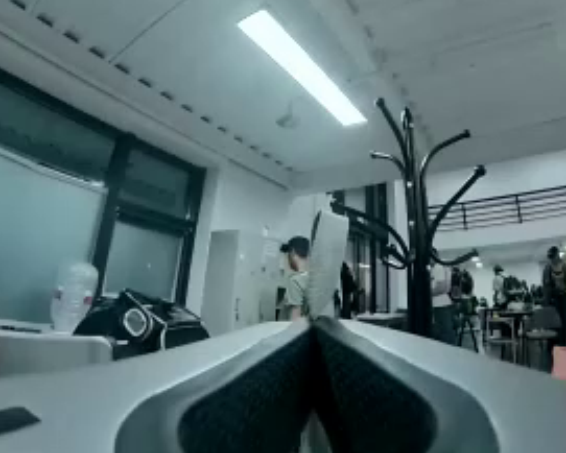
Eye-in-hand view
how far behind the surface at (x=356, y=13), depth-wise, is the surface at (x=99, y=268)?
Around 1.07 m
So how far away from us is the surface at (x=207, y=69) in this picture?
Around 2.26 m
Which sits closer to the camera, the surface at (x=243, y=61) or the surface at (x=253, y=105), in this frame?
The surface at (x=243, y=61)
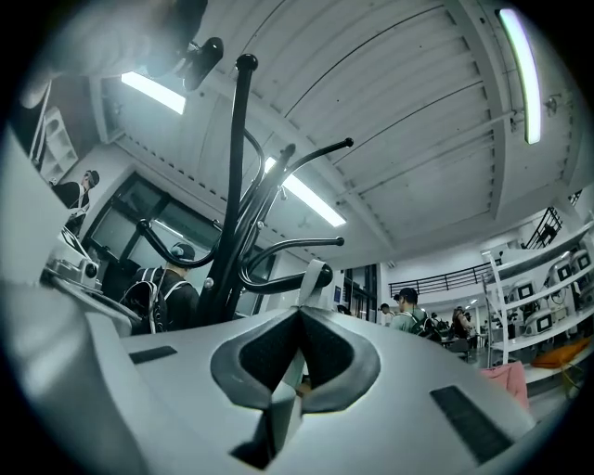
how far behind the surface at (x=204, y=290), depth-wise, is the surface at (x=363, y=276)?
Around 5.60 m
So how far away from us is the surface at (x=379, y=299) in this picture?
Around 5.71 m
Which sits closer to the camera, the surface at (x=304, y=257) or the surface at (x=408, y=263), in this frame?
The surface at (x=304, y=257)
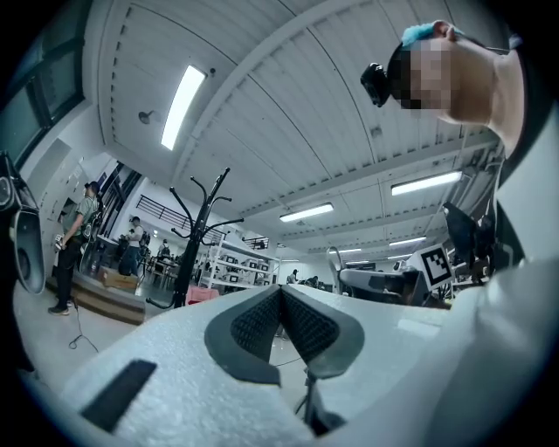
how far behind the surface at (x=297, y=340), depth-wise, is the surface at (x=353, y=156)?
Around 1.57 m
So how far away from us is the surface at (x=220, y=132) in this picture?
Around 1.54 m
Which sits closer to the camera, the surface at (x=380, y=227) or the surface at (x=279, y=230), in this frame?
The surface at (x=380, y=227)
